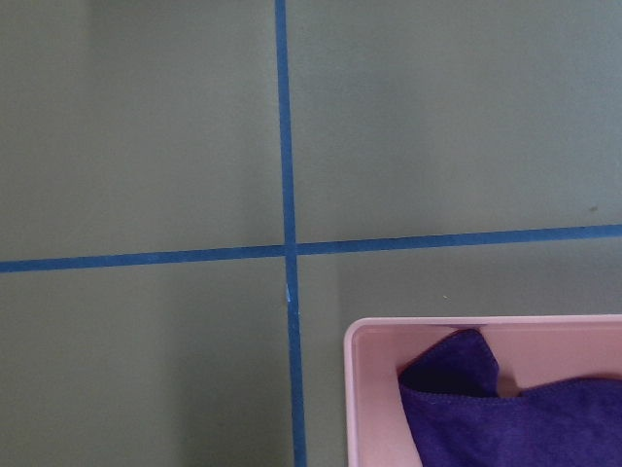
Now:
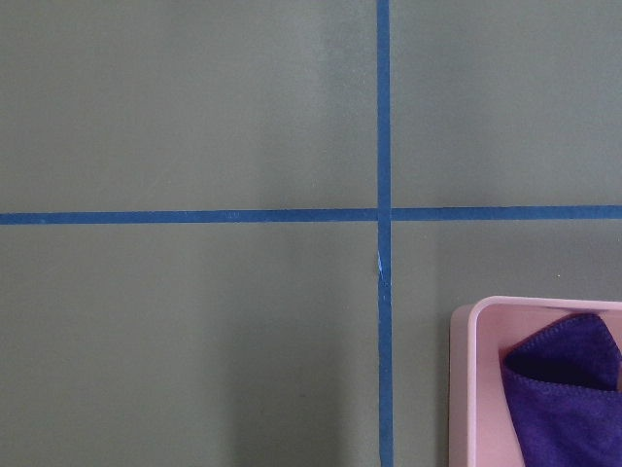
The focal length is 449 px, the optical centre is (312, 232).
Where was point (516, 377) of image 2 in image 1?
[408, 390]
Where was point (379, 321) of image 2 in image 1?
[289, 348]
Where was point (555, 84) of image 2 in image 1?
[433, 129]
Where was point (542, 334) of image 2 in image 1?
[432, 350]
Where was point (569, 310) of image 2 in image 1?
[453, 327]
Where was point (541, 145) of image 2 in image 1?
[424, 182]
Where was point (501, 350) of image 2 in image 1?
[398, 367]
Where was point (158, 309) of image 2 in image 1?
[81, 351]
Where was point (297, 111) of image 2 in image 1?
[209, 159]
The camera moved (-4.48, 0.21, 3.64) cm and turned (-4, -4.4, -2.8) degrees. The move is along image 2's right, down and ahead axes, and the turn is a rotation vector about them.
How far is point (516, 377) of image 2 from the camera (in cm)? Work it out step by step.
Match in image 1: (408, 390)
Lens distortion: small
Corrected for the turn = (408, 390) rotated by (4, 4.4, 2.8) degrees = (435, 363)
Parallax in x = 435 - 516 = -81 px
Pixels from centre = 435 - 312 = 123 px
Depth = (focal length * move right - pixels from centre * move ahead) / parallax = (449 * (-4.48) - 123 * 3.64) / (-81) = (-2011.52 - 447.72) / (-81) = -2459.24 / (-81) = 30.4 cm
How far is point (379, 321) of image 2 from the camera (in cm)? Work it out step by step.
Match in image 1: (289, 348)
Lens distortion: small
Corrected for the turn = (289, 348) rotated by (4, 4.4, 2.8) degrees = (319, 315)
Parallax in x = 319 - 379 = -60 px
Pixels from centre = 319 - 312 = 7 px
Depth = (focal length * move right - pixels from centre * move ahead) / parallax = (449 * (-4.48) - 7 * 3.64) / (-60) = (-2011.52 - 25.48) / (-60) = -2037 / (-60) = 34.0 cm
